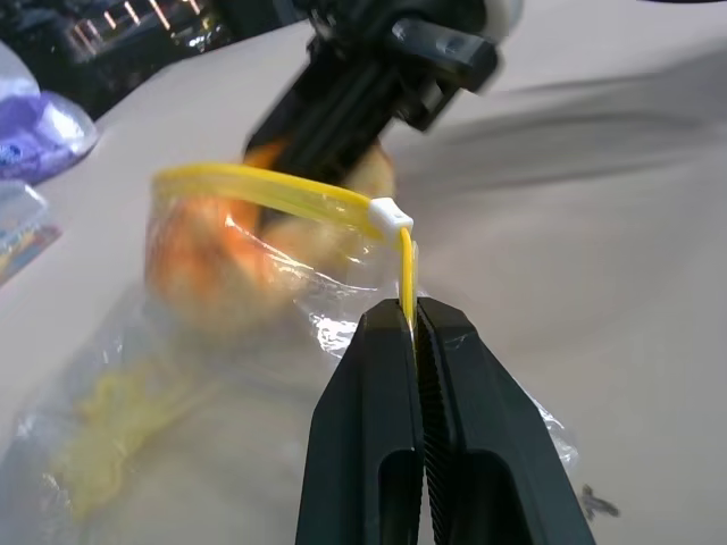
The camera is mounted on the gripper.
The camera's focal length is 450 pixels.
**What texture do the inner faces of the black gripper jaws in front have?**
Ridged, with small teeth

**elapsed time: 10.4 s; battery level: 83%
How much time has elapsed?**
The elapsed time is 10.4 s.

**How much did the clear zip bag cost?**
Can't tell from the photo

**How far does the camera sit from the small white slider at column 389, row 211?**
approximately 9.8 cm

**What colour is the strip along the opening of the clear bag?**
Yellow

